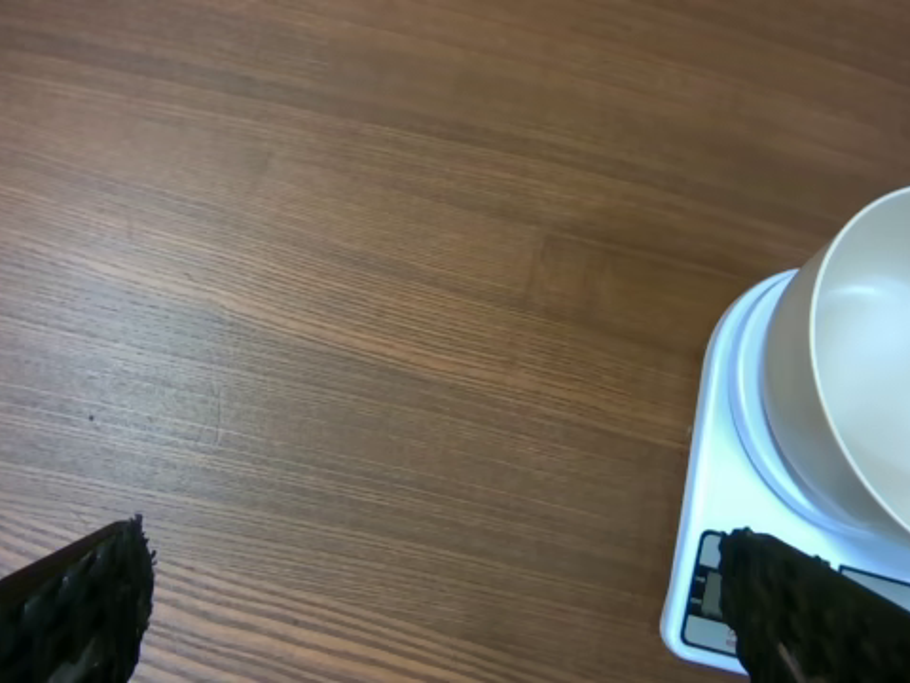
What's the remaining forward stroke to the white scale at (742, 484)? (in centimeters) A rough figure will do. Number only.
17

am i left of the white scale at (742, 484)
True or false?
true

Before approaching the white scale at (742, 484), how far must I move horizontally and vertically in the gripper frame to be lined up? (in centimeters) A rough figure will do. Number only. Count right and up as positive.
(15, -13)

